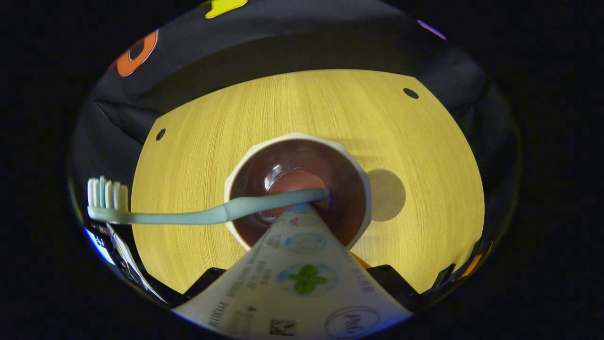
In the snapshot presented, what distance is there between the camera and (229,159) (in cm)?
33.3

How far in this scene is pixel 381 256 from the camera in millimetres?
232

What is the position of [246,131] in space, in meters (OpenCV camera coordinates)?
(-0.137, -0.122, 0.352)

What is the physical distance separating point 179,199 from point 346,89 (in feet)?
1.958

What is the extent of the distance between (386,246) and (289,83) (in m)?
0.547

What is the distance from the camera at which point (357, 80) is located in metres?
0.374

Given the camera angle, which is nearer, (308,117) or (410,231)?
(410,231)

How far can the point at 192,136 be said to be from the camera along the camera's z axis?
1.231ft

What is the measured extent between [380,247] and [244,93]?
59.0 centimetres

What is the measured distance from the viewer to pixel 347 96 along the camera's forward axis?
1.175 ft

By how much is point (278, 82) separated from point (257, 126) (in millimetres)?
202

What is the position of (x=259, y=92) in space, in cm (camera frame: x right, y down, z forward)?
(-12.5, -28.3, 39.0)

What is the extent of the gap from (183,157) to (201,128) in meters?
0.116

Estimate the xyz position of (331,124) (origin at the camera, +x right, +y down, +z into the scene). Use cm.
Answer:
(7.5, -13.4, 34.2)

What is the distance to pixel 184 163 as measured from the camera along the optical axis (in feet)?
1.149

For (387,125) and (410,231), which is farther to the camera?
(387,125)

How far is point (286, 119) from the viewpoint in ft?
1.164

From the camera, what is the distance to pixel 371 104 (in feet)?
1.156

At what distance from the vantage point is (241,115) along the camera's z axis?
1.218ft

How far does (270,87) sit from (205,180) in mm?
361
